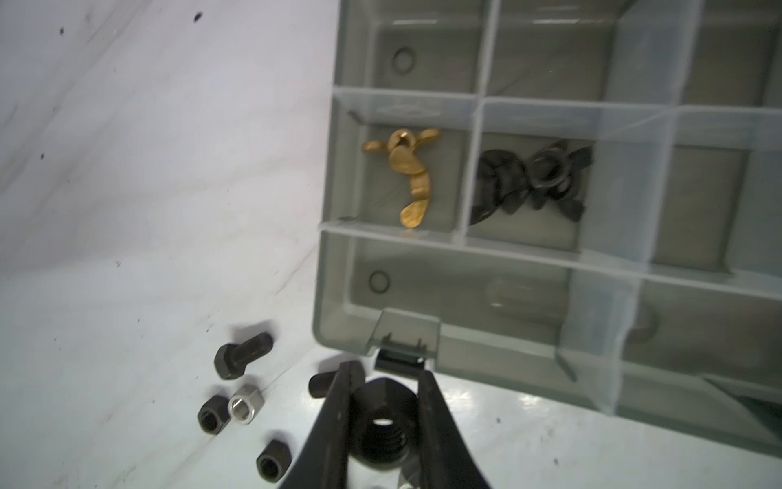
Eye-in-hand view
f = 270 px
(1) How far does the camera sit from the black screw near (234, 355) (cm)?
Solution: Approx. 21.1 centimetres.
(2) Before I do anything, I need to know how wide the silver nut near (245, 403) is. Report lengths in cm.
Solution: Approx. 2.3 centimetres.
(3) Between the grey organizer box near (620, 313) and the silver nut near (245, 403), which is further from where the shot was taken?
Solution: The silver nut.
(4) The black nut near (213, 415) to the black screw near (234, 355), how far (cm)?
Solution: Approx. 6.9 centimetres.
